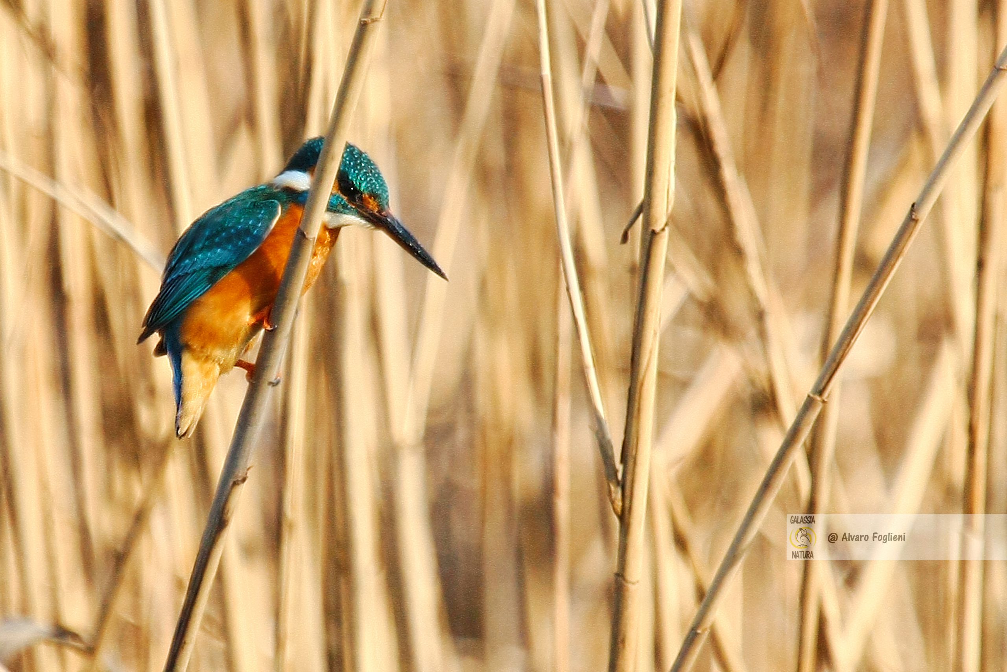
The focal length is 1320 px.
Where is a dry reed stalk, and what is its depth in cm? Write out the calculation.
Position in the image: (743, 231)
Edges: (689, 28), (804, 479)
Size in pixels = √((804 - 689)² + (479 - 28)²) = 465 px
Actual size ≈ 21.0 cm
Depth = focal length · actual size / size in pixels = 1320 · 21.0 / 465 = 59.6 cm
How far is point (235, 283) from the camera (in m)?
0.621
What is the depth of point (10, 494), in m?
0.667
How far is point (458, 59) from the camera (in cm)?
78.2
